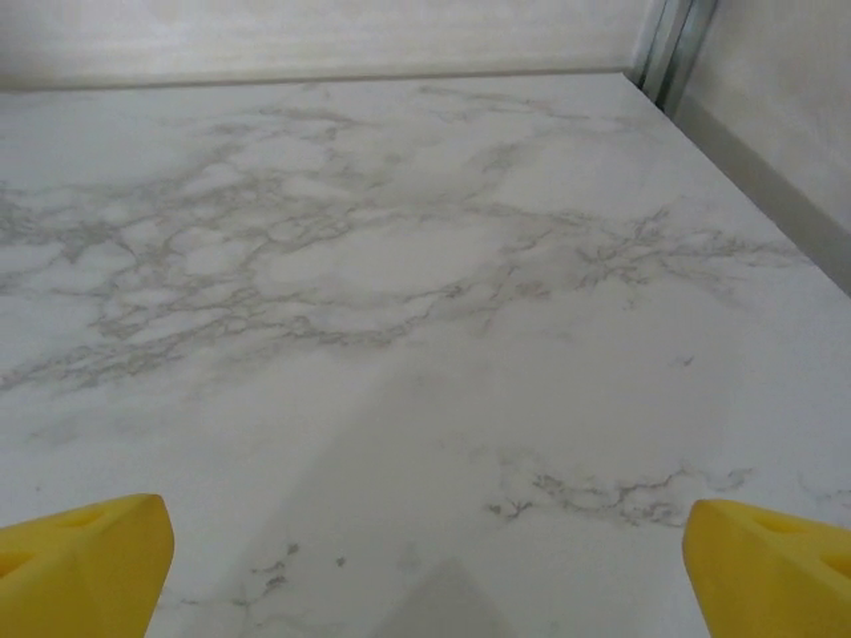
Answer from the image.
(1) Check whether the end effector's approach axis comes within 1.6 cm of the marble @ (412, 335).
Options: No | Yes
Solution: No
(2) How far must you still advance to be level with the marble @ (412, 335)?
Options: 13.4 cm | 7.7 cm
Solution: 13.4 cm
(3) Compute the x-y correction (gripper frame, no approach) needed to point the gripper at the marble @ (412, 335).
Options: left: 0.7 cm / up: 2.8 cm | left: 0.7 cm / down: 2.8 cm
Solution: left: 0.7 cm / down: 2.8 cm
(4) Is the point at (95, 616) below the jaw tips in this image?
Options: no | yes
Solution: yes
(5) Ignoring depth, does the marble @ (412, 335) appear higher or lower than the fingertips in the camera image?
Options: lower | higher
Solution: higher
